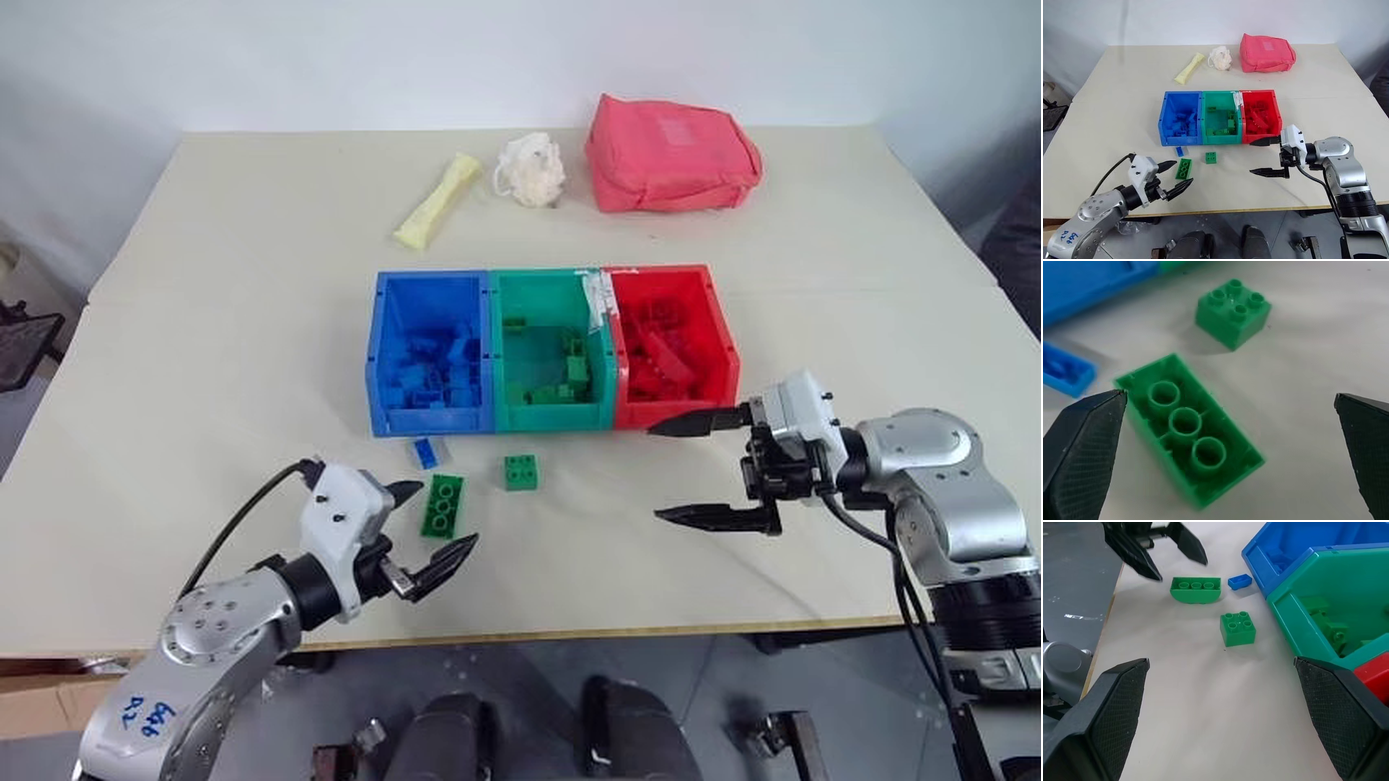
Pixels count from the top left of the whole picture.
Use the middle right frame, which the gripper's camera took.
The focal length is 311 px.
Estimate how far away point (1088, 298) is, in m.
0.153
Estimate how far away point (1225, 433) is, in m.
0.131
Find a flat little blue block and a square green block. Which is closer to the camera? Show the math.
Flat little blue block: pixel (1055, 365), depth ≈ 15.3 cm
Square green block: pixel (1233, 311), depth ≈ 17.6 cm
Comparison: 15.3 < 17.6
Closer: flat little blue block
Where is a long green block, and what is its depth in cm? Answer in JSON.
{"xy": [1189, 428], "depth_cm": 13.6}
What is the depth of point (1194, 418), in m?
0.130
